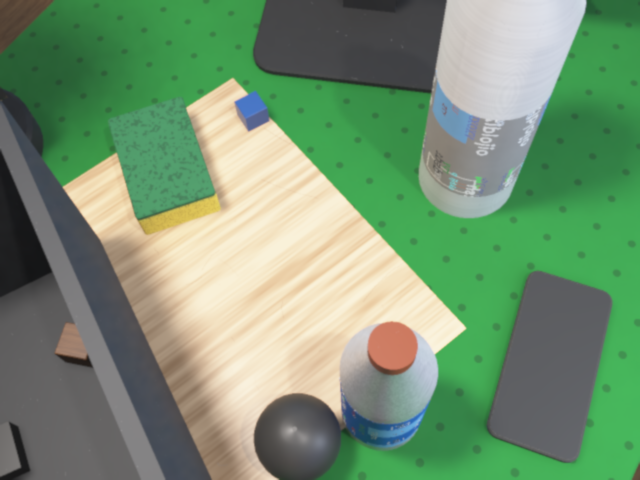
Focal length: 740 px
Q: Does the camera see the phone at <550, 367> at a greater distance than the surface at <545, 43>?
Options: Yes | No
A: Yes
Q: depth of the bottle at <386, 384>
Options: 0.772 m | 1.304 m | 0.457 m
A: 0.457 m
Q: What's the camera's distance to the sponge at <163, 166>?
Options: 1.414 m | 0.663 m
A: 0.663 m
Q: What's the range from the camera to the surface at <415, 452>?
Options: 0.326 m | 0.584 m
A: 0.584 m
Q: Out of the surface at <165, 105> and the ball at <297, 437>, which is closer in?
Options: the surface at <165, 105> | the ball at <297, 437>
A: the ball at <297, 437>
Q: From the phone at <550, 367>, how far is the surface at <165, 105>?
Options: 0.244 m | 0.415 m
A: 0.415 m
